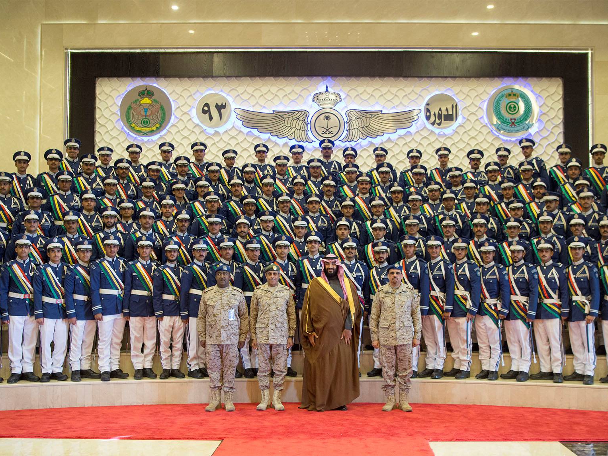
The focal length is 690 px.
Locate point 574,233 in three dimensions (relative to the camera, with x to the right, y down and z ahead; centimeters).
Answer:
(376, 8, 951)

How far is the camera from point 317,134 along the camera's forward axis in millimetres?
14099

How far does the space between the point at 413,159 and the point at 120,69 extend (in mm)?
6372

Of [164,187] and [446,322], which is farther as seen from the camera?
[164,187]

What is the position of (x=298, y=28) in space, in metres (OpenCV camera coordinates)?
(-0.11, -4.03, 14.02)

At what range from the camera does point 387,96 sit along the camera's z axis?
554 inches

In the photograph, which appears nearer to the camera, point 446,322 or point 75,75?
point 446,322

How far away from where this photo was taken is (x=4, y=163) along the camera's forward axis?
13.6 meters

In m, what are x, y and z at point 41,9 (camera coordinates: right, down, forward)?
(-5.27, -4.39, 14.05)

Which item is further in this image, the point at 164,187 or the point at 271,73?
the point at 271,73

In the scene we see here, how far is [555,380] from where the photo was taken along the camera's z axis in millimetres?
8570

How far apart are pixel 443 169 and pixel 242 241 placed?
13.2ft

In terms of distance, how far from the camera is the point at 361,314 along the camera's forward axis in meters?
8.72

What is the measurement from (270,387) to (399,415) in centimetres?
168

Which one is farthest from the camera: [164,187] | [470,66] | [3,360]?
[470,66]

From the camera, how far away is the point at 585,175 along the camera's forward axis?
36.5 feet

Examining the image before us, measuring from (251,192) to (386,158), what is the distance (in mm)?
3893

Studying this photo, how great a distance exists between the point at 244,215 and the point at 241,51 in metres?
5.01

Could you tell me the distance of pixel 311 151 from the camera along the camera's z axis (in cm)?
1413

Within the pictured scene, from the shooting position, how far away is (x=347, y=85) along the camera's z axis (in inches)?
555

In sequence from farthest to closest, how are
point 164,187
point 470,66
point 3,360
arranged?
point 470,66 > point 164,187 > point 3,360

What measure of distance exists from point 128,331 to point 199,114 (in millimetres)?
5828

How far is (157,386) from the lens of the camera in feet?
28.4
